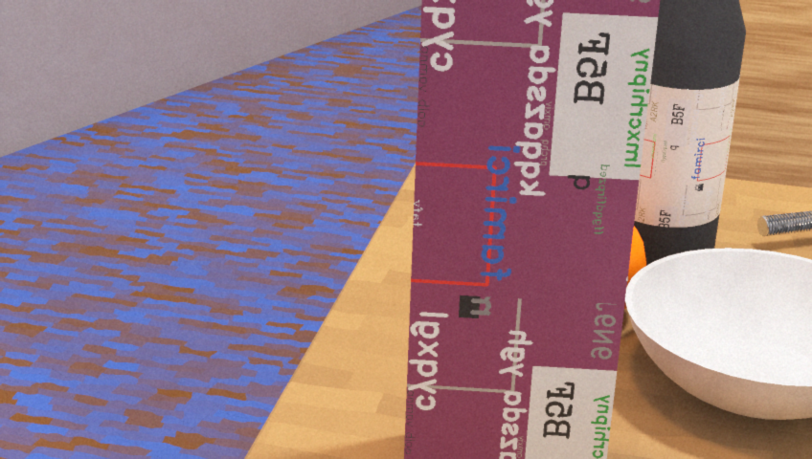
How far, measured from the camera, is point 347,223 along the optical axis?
2.860 m

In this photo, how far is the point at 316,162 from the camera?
3.151 m

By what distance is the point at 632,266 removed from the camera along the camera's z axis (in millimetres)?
667

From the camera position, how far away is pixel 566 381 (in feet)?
1.632

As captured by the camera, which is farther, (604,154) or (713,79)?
(713,79)

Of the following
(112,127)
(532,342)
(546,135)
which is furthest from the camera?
(112,127)

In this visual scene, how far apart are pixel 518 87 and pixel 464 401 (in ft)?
0.404

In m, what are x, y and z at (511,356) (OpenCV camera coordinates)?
(0.038, 0.046, 0.494)

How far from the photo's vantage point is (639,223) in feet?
2.331

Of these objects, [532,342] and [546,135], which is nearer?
[546,135]

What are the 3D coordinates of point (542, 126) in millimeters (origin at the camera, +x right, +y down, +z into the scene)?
(45, -34, 456)

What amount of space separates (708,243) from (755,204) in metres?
0.128

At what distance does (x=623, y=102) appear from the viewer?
1.477 feet

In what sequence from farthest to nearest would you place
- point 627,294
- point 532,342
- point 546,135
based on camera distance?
point 627,294, point 532,342, point 546,135

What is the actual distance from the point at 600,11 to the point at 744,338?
0.288m

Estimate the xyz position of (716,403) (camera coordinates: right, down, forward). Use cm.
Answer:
(13.6, 7.6, 60.1)

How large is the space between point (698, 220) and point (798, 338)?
0.080m

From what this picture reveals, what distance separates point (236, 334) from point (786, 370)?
184.8cm

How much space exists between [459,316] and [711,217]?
0.879 feet

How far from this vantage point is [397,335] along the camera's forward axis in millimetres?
676

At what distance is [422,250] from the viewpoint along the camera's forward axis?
478 millimetres

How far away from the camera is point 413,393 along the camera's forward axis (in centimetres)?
50.3
